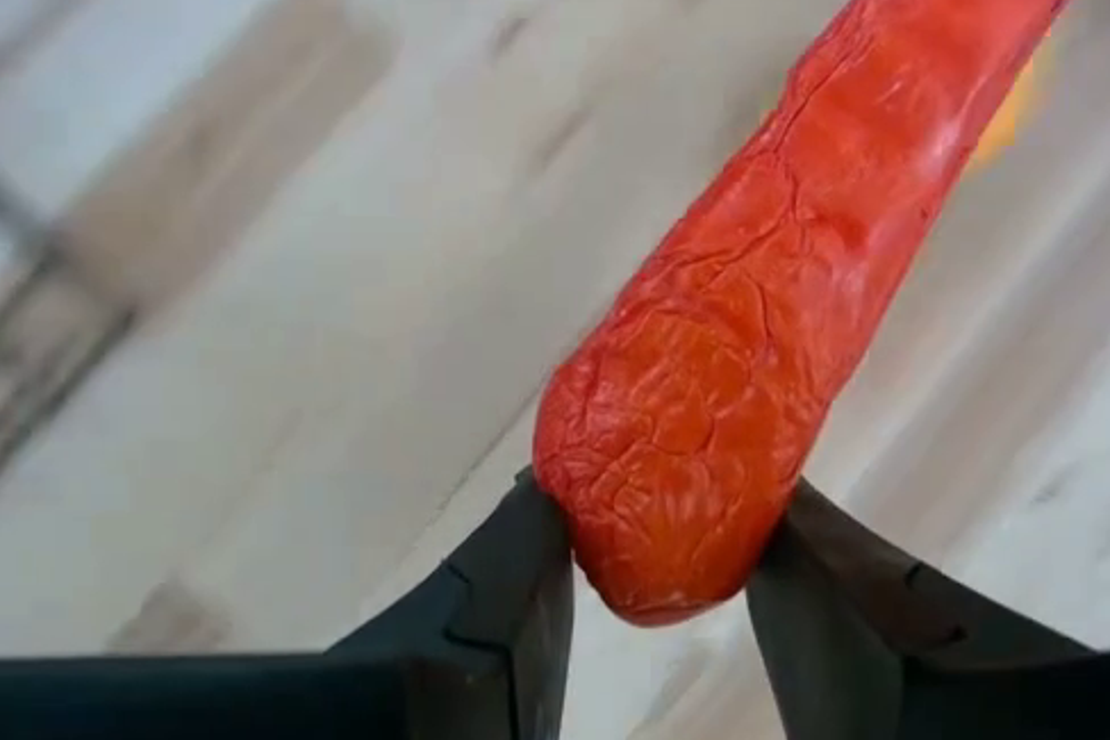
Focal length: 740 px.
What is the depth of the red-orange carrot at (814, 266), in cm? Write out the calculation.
Actual span ≈ 2.7 cm
Edges: (696, 199), (886, 307)
Span in pixels = √((886 − 696)² + (307 − 199)²) = 219 px
Depth = focal length × actual span / span in pixels = 740 × 2.7 / 219 = 9.1 cm
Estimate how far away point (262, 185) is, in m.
0.207
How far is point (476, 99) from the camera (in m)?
0.214
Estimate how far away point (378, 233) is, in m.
0.209
